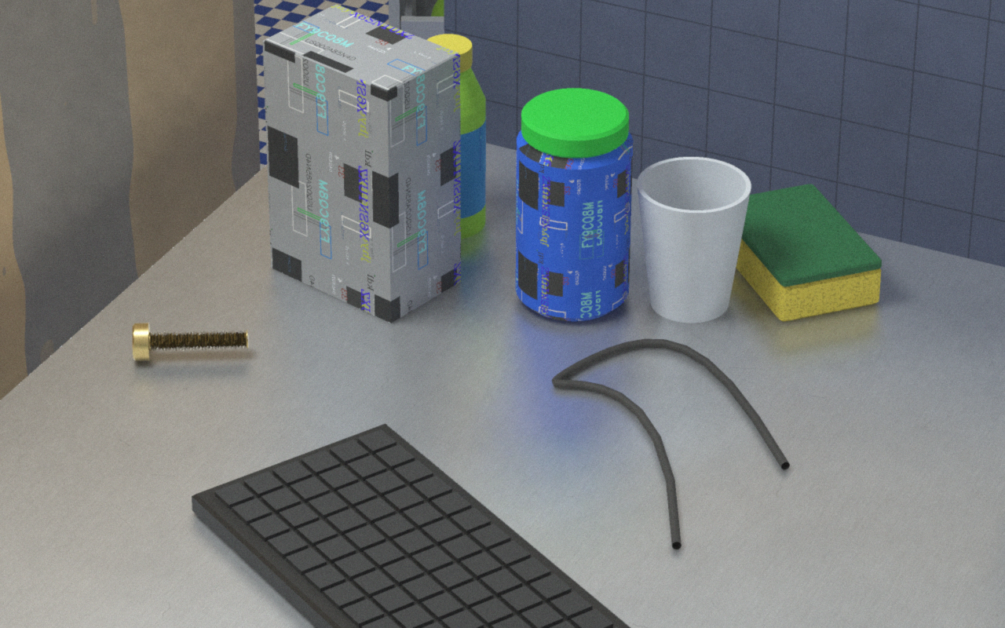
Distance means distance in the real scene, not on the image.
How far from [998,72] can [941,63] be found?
0.134 feet

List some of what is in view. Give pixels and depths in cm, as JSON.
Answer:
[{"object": "jar", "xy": [573, 204], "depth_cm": 204.0}, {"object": "sponge", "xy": [805, 255], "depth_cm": 209.7}]

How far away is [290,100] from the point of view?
2064 millimetres

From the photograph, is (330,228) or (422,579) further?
(330,228)

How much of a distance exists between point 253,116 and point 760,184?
0.37m

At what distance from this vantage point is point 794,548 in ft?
6.19

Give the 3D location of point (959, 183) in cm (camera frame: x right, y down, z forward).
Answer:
(31.7, -9.1, 236.0)

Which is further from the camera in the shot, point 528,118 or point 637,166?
point 637,166

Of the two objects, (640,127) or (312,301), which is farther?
(640,127)

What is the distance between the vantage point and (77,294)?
86.72 inches

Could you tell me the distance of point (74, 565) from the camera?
1.87 meters

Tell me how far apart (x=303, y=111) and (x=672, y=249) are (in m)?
0.24

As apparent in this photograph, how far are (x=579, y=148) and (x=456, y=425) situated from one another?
182mm

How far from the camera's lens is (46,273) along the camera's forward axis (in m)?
2.16

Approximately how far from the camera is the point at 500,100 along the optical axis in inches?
98.51

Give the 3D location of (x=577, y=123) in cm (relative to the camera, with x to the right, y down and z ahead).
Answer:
(4.5, -11.4, 203.5)

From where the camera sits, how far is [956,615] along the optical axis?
1.84 meters

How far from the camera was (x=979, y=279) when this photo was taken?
213.5 centimetres
